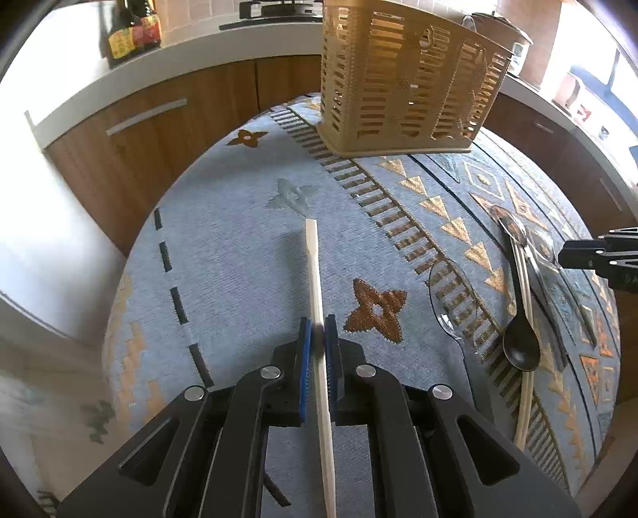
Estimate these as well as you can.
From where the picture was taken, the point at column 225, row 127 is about 32 cm away.
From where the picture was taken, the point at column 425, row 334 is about 13 cm away.
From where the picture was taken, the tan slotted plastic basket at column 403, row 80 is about 14 cm away.
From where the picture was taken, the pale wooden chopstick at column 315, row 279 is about 14 cm away.
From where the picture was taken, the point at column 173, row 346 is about 12 cm away.
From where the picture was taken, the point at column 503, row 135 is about 45 cm away.
